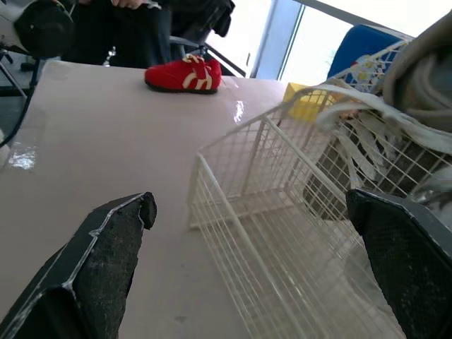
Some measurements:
Question: Hey, how wide's the small red shoe located at [191, 74]?
Answer: approximately 6.8 cm

Question: What's the overall length of the small red shoe located at [191, 74]?
Answer: approximately 15.7 cm

Question: Depth estimate for the small red shoe located at [191, 74], please.
Answer: approximately 57.5 cm

